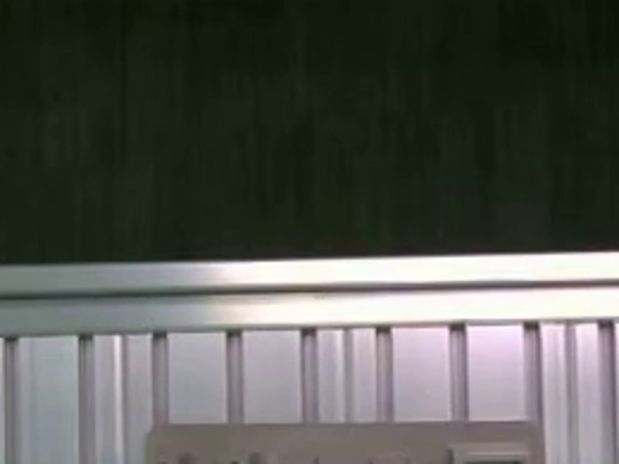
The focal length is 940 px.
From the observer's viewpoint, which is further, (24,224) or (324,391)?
(24,224)

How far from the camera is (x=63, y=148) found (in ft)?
4.653

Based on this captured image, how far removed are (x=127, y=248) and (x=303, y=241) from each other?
9.69 inches

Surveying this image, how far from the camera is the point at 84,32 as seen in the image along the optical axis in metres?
1.439

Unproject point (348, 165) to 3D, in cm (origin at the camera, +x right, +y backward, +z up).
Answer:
(5.8, -135.6, 9.2)

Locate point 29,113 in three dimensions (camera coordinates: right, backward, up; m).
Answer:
(-0.384, -1.433, 0.161)

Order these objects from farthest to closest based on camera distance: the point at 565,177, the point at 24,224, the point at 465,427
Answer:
the point at 24,224, the point at 565,177, the point at 465,427

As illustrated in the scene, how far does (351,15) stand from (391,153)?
20.6 cm

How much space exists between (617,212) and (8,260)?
33.77 inches

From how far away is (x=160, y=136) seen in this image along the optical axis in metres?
1.400

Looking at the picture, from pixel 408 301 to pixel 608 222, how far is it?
875 millimetres

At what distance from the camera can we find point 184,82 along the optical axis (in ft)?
4.617

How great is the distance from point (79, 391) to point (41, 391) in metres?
0.020

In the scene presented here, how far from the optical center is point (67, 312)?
526 millimetres

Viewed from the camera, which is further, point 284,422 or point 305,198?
point 305,198

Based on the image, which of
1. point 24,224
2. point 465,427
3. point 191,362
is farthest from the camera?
point 24,224

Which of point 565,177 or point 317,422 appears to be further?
point 565,177

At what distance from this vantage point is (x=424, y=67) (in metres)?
1.363

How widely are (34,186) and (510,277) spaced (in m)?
1.043

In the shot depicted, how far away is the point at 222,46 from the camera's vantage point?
1408mm

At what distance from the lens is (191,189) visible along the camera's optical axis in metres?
1.382

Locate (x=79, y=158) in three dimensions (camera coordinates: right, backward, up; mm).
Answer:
(-314, -1412, 98)

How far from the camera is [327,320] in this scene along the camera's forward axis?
0.505 meters
